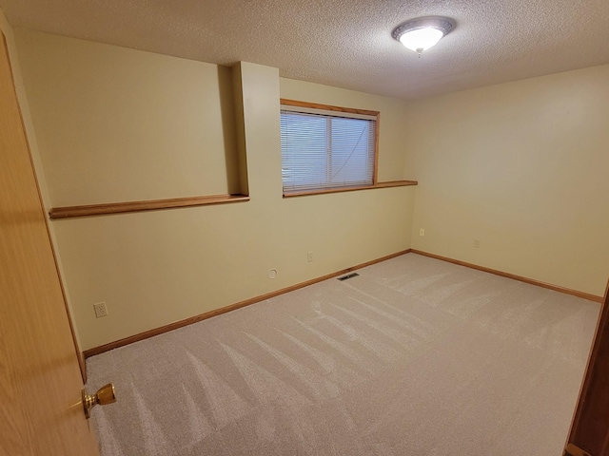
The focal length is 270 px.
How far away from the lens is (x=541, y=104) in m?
2.80

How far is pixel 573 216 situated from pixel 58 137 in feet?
14.7

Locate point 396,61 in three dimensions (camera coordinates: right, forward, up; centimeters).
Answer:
(78, 232, 141)

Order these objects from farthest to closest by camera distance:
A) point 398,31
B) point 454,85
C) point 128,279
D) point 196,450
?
point 454,85 → point 128,279 → point 398,31 → point 196,450

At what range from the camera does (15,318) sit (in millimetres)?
413

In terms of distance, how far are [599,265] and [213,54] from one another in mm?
4007

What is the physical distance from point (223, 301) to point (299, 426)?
4.62ft

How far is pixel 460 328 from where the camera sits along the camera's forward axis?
2.31 meters

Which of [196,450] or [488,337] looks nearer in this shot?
[196,450]

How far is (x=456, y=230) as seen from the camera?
3697 mm

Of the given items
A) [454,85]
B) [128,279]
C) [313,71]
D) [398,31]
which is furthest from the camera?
[454,85]

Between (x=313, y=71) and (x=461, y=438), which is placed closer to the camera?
(x=461, y=438)

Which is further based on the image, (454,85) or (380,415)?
(454,85)

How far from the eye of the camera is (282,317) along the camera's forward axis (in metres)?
2.50

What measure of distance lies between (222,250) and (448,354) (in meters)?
2.02

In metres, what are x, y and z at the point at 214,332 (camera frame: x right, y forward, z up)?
(-0.76, 2.31, -0.88)

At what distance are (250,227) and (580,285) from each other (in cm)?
339

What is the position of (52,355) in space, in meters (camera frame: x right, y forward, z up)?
(-0.51, 0.56, -0.26)

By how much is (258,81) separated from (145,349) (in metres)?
2.40

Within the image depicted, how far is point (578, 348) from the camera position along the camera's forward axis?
2.04 metres

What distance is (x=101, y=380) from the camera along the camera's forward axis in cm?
180

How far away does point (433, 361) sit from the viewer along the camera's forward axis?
1941 mm

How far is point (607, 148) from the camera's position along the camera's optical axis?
8.24ft
